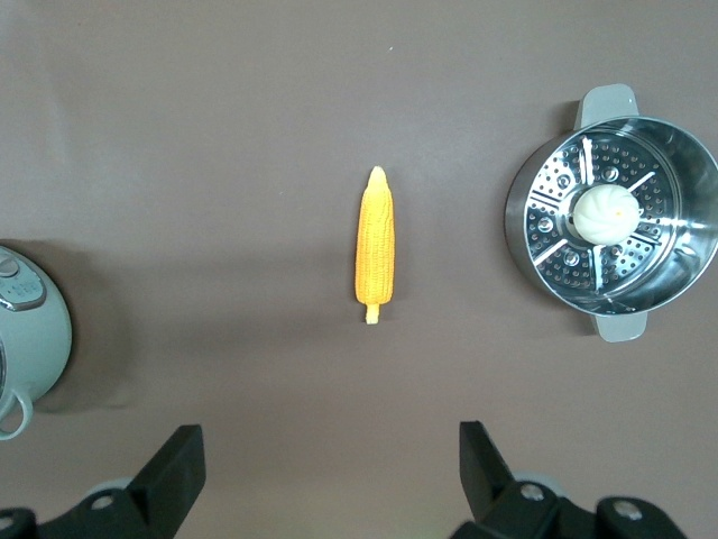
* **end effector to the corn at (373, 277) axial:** 16 inches
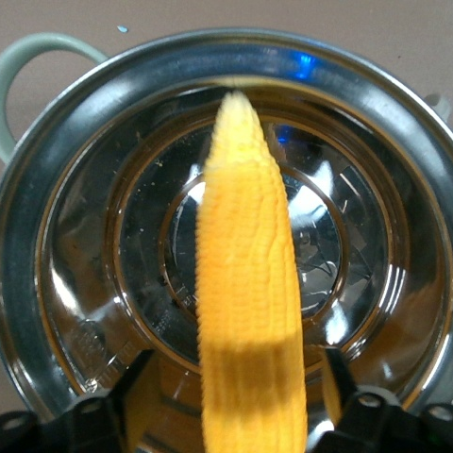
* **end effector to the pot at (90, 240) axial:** 2 inches
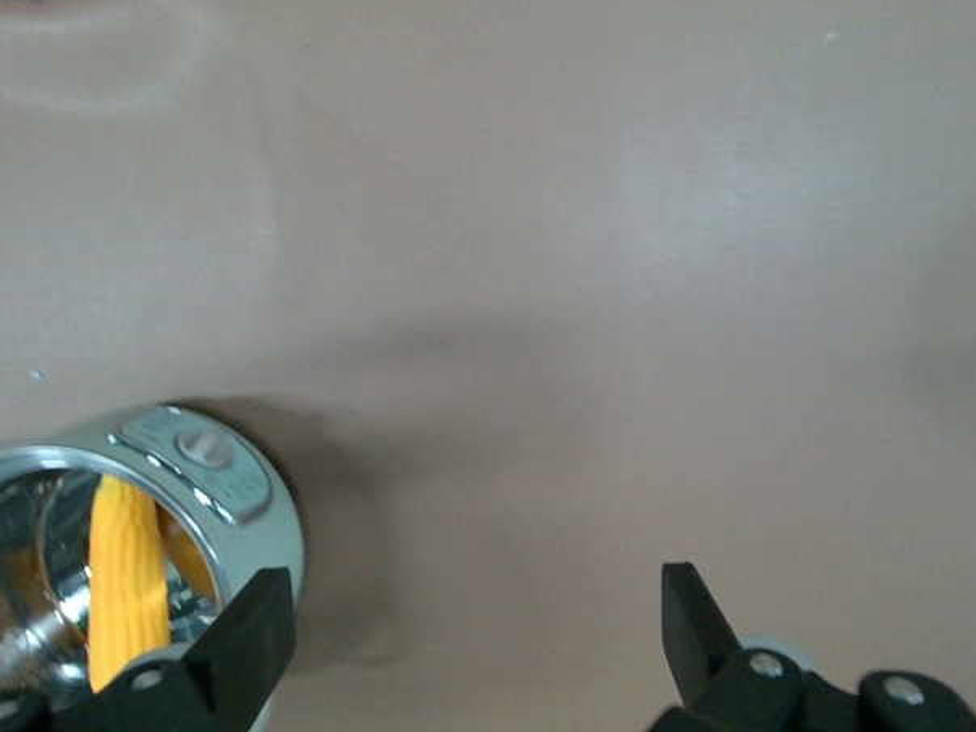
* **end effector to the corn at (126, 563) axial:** 11 inches
